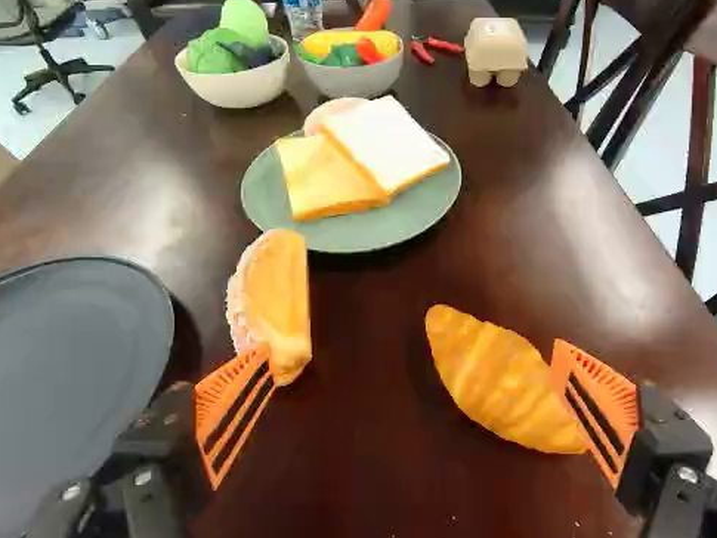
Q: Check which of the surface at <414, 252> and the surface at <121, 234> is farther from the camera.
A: the surface at <121, 234>
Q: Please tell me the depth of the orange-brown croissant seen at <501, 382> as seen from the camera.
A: 0.219 meters
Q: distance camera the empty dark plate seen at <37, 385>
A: 0.311 meters
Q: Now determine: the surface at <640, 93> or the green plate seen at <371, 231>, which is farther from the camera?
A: the surface at <640, 93>
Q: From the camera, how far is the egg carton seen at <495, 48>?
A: 0.524 meters
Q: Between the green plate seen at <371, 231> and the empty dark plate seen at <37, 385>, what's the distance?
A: 0.305 meters
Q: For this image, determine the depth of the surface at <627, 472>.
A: 0.103 meters
